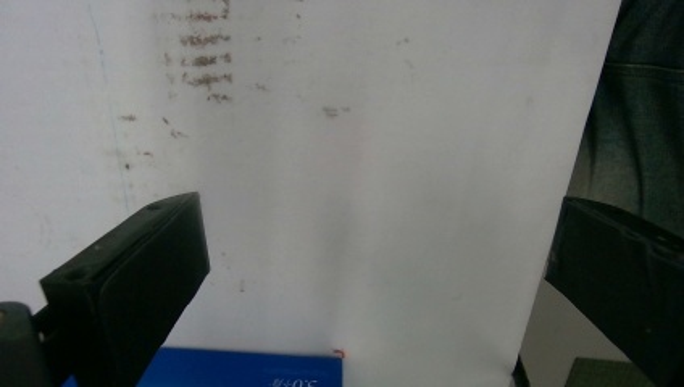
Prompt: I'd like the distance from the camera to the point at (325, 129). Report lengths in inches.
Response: 8.7

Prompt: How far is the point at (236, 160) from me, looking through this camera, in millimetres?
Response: 228

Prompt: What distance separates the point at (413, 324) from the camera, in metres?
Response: 0.272

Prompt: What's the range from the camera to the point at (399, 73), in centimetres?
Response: 21.1

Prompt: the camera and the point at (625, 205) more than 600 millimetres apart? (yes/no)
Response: no

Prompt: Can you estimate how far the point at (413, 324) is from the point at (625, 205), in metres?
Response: 0.251

